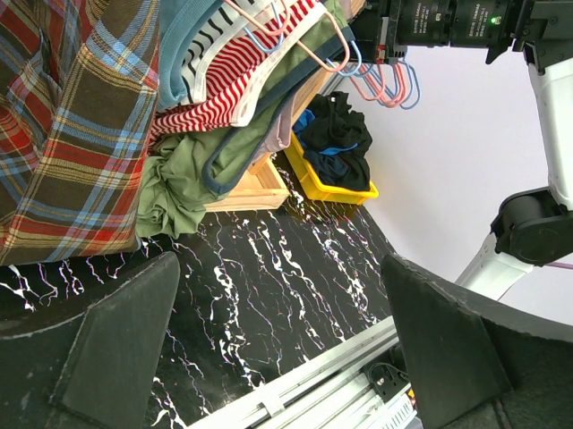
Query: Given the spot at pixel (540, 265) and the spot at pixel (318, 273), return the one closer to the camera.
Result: spot at pixel (540, 265)
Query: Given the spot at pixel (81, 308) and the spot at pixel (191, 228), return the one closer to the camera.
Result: spot at pixel (81, 308)
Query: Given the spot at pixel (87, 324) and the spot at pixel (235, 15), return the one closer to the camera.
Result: spot at pixel (87, 324)
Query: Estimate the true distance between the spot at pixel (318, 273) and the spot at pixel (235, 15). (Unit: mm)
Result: 505
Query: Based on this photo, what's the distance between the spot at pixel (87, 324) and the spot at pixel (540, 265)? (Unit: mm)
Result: 527
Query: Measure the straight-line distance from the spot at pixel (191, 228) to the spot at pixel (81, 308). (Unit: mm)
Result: 479
